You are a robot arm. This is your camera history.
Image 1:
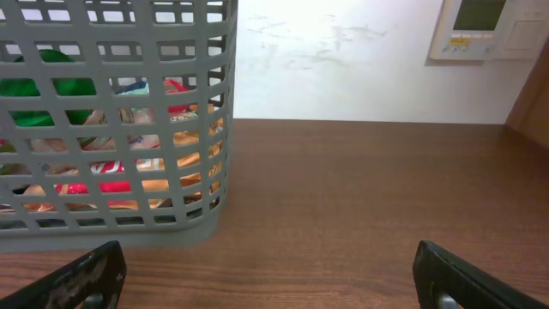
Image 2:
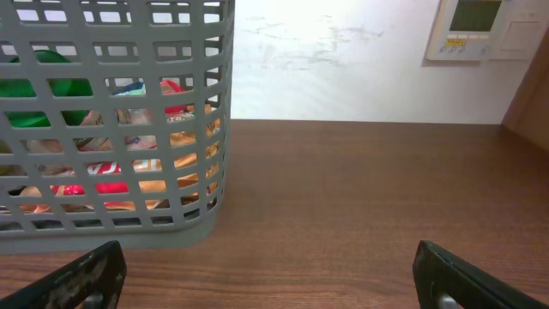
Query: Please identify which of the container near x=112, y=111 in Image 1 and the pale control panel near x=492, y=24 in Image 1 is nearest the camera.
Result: The container is closest.
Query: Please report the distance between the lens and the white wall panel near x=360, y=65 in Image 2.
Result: Looks like 57.4 centimetres.
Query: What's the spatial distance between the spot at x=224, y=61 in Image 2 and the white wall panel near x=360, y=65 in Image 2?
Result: About 42.2 centimetres apart.
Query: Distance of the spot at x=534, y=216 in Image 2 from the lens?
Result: I'd estimate 36.9 centimetres.
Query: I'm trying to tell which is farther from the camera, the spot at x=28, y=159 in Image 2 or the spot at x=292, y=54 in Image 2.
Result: The spot at x=292, y=54 in Image 2 is more distant.
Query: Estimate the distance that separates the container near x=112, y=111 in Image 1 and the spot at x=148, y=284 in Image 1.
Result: Around 17.2 centimetres, point to point.
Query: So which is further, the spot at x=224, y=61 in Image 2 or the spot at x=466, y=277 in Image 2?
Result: The spot at x=224, y=61 in Image 2 is deeper.
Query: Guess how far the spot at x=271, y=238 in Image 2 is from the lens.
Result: Roughly 32.4 centimetres.
